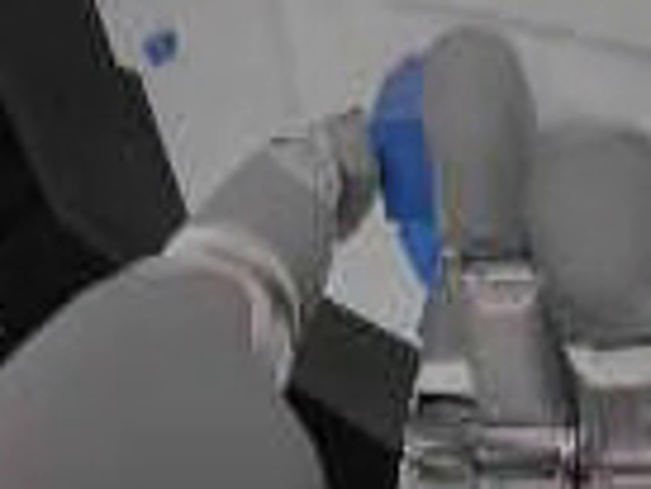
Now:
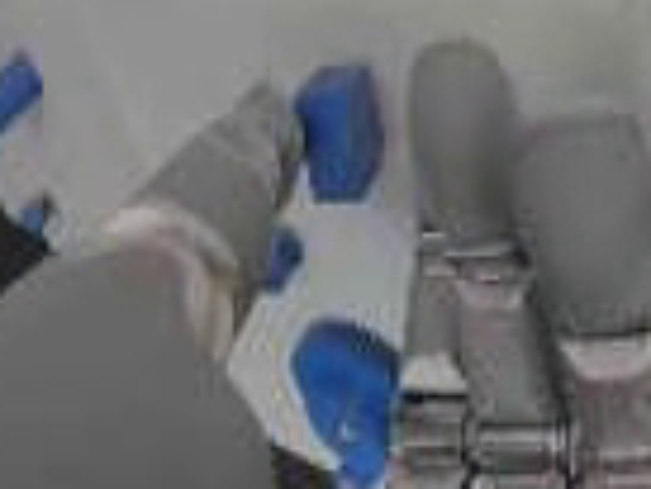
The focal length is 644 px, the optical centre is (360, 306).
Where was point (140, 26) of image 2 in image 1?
out of view
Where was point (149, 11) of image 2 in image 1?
out of view
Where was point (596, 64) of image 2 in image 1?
out of view
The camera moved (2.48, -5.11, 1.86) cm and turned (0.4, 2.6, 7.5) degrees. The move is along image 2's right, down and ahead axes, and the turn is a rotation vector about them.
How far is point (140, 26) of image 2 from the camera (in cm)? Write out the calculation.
Match in image 1: out of view, so can't triangulate
Depth: about 18.4 cm
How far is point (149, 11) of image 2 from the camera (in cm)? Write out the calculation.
Match in image 1: out of view, so can't triangulate
Depth: about 17.7 cm
